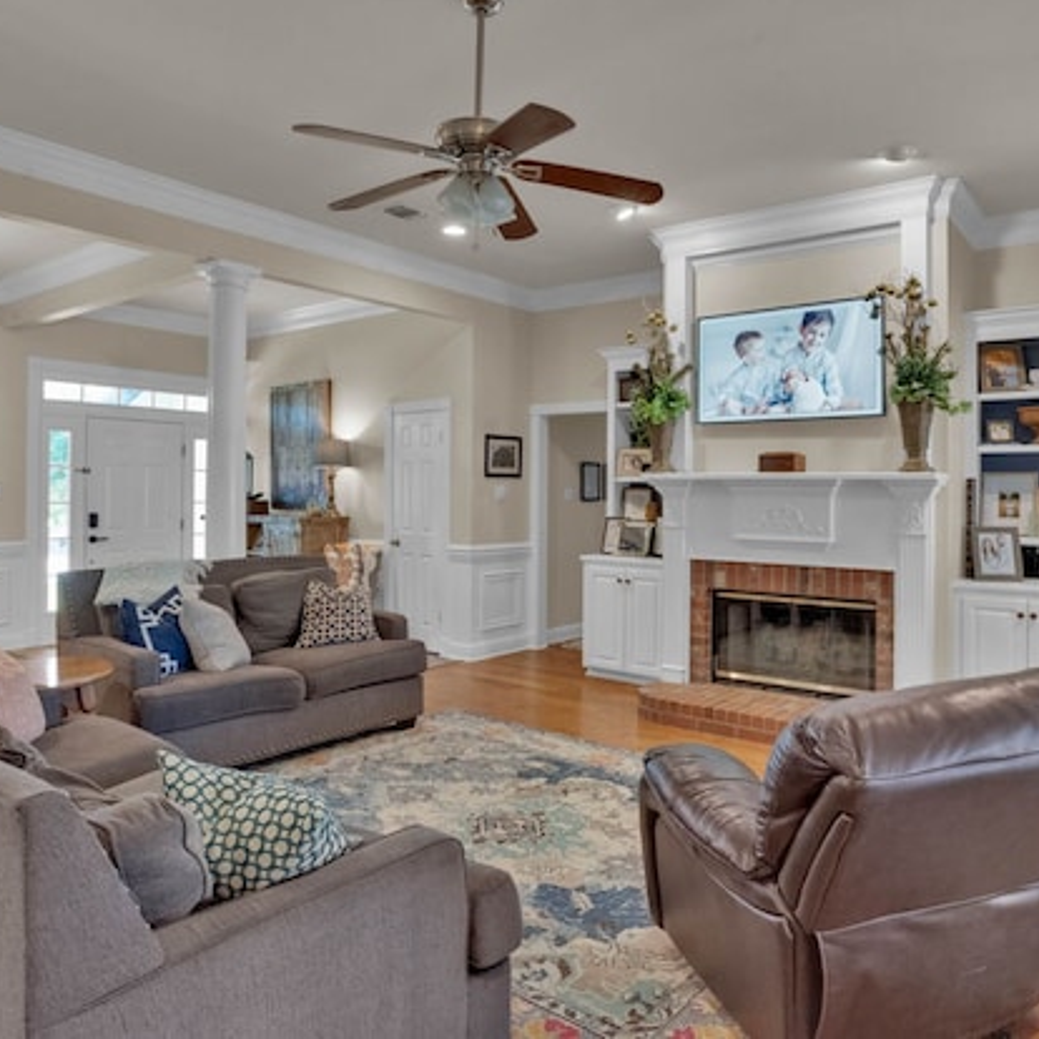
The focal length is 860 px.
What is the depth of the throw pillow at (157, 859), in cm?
142.0
